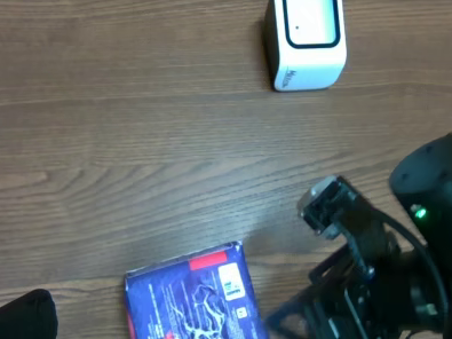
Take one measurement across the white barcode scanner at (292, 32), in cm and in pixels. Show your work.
True size ≈ 10.1 cm
Endpoints: (264, 34), (343, 29)
Size in pixels = √((343 - 264)² + (34 - 29)²) = 79 px
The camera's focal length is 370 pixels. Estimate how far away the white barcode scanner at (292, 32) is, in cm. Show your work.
Distance from the camera = focal length × true size / size in pixels = 370 × 10.1 / 79 = 47.3 cm
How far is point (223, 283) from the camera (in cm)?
35.7
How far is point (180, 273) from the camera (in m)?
0.35
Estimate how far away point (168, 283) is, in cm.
34.5
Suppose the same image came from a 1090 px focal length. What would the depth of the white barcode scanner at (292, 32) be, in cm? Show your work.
Distance from the camera = focal length × true size / size in pixels = 1090 × 10.1 / 79 = 139.4 cm
